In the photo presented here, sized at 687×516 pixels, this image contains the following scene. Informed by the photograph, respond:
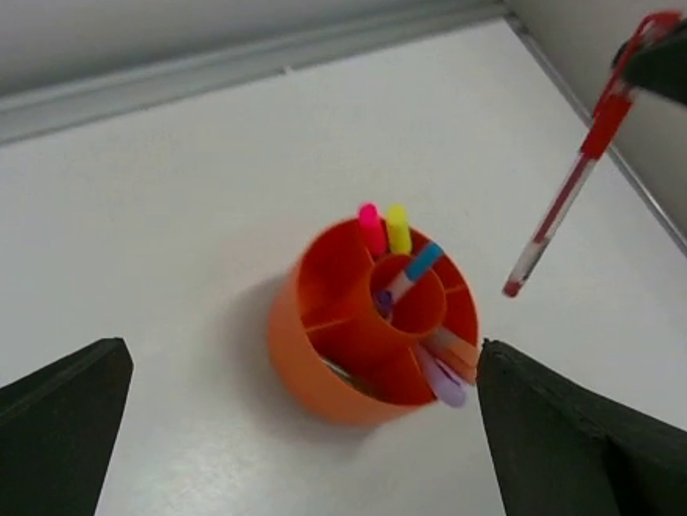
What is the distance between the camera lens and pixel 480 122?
0.726 meters

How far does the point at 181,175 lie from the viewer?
0.533 metres

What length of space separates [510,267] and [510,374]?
0.535 metres

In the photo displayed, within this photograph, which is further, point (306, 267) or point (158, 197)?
point (158, 197)

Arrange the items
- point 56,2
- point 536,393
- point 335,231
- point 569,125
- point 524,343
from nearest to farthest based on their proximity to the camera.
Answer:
1. point 536,393
2. point 335,231
3. point 56,2
4. point 524,343
5. point 569,125

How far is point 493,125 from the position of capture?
73.3 centimetres

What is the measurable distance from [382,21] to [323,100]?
191 millimetres

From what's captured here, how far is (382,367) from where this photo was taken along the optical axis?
0.455m

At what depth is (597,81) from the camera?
34.91 inches

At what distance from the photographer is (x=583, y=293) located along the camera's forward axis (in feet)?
2.194

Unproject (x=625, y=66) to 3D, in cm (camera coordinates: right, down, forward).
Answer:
(11.6, -7.8, 25.5)

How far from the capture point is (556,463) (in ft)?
0.323

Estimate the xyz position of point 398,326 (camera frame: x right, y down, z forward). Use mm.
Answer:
(42, 53, 472)

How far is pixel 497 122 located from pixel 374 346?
41.5 cm

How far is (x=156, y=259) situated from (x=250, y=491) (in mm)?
195

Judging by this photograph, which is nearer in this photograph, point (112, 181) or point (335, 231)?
point (335, 231)

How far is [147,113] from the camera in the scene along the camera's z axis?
54.8 centimetres

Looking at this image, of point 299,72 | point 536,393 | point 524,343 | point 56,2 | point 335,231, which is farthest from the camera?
point 299,72

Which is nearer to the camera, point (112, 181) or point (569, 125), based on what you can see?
point (112, 181)

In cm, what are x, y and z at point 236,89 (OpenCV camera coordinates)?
(-10.6, -16.5, 60.0)

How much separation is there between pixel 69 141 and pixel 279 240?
19.5 centimetres

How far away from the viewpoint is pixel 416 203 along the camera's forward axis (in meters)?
0.628

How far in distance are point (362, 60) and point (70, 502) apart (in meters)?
0.643
